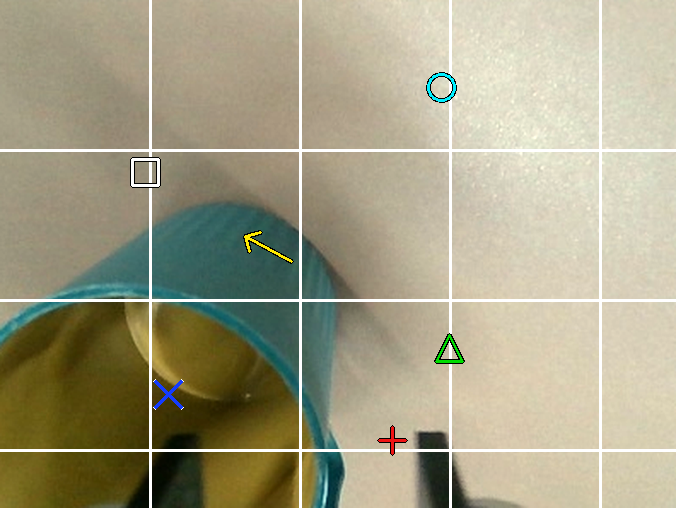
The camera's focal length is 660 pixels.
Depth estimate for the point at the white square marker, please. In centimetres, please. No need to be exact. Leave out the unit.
22
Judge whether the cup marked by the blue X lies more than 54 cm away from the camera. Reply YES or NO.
NO
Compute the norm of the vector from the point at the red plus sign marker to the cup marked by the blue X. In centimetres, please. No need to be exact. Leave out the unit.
8
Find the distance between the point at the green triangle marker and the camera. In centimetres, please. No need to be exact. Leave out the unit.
23
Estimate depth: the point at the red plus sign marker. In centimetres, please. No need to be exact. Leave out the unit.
24
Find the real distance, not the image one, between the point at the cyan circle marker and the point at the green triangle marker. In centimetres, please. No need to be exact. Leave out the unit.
9
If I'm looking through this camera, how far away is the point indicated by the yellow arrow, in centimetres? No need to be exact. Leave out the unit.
19
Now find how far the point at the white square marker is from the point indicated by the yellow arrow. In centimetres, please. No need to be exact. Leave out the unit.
5
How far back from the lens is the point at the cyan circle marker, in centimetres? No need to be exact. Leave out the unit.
21
